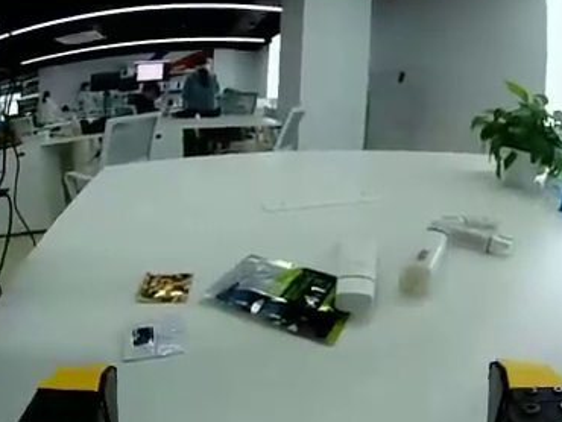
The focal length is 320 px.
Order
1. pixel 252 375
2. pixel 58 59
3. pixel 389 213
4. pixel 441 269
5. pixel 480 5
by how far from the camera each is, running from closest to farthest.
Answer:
pixel 252 375 < pixel 441 269 < pixel 389 213 < pixel 480 5 < pixel 58 59

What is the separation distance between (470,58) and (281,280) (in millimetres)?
3047

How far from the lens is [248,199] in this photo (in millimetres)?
678

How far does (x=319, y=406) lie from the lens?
216 mm

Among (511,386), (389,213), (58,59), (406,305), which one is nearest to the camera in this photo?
(511,386)

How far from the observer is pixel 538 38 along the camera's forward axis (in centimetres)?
166.8

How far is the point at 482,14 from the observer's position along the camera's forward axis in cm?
211.1

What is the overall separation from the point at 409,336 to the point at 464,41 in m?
3.169

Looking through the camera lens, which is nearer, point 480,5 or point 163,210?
point 163,210

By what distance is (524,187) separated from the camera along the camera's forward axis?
0.855 meters

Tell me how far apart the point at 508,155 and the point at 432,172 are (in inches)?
10.91

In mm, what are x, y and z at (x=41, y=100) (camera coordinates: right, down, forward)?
(-4087, -1880, 4100)

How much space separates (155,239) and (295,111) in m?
1.629

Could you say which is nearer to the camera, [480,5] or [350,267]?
[350,267]

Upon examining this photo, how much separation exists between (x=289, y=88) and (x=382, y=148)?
1.426 m

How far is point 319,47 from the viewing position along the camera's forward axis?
279.4cm

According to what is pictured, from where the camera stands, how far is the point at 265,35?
566.8 centimetres

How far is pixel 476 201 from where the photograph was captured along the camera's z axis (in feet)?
2.334

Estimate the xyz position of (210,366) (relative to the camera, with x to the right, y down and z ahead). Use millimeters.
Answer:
(-64, 135, 255)

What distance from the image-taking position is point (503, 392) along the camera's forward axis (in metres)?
0.068

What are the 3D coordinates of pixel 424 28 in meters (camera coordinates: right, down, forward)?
(1.504, -2.005, 2.821)

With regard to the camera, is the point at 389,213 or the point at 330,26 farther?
the point at 330,26

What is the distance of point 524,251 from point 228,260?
0.504 meters
